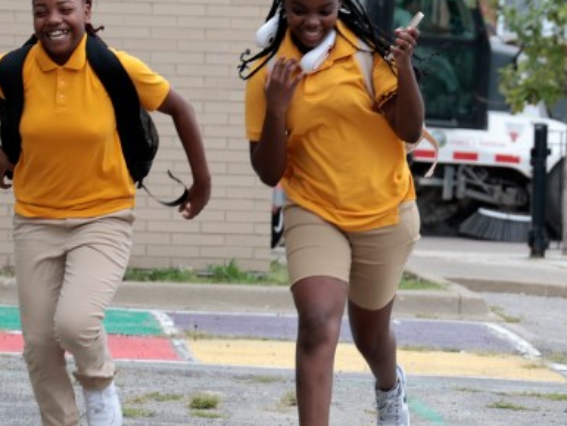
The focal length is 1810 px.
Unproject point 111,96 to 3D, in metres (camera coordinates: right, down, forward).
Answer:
(-0.60, -0.40, 6.29)

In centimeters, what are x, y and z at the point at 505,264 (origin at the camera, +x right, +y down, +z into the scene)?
(212, 49, 1740)

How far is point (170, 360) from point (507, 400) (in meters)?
2.11

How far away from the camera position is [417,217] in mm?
6433

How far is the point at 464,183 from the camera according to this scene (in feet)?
77.3

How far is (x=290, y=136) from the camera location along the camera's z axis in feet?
19.9

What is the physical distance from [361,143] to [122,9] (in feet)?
26.6

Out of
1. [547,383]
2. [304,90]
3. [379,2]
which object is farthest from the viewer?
[379,2]

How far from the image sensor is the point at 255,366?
10272 mm

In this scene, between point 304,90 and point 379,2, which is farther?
point 379,2

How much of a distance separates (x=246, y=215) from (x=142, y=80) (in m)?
7.87

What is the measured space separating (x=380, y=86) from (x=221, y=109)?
26.6ft

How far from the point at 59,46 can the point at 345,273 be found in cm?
125

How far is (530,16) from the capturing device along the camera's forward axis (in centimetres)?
2046

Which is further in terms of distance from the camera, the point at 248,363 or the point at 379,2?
the point at 379,2

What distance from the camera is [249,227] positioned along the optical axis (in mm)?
14156

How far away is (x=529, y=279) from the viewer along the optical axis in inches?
619

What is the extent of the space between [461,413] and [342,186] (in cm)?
282

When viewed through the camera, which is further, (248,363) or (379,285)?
(248,363)

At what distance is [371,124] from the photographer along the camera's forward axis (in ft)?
19.9

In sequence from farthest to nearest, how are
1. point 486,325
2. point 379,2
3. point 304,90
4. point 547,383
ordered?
point 379,2 → point 486,325 → point 547,383 → point 304,90

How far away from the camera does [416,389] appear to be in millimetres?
9466

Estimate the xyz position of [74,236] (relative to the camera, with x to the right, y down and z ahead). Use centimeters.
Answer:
(-73, 8, 630)
